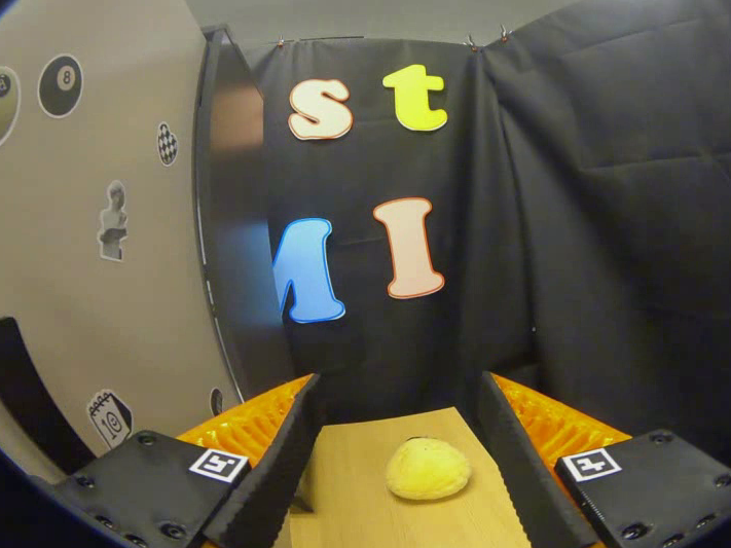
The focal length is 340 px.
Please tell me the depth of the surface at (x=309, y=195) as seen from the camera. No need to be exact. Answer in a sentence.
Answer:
The distance from the camera to the surface at (x=309, y=195) is 33 centimeters.
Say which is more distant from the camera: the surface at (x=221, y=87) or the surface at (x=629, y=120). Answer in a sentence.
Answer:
Comparing the surface at (x=221, y=87) with the surface at (x=629, y=120), the object at greater depth is the surface at (x=629, y=120).
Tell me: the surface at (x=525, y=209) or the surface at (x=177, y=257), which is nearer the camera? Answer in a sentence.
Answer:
Of the surface at (x=525, y=209) and the surface at (x=177, y=257), the camera is closer to the surface at (x=177, y=257).
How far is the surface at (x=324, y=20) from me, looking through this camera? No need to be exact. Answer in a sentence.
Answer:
The surface at (x=324, y=20) lies at roughly 32 centimeters from the camera.
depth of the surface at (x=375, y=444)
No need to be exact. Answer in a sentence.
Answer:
Looking through the camera, the surface at (x=375, y=444) is about 29 centimeters away.
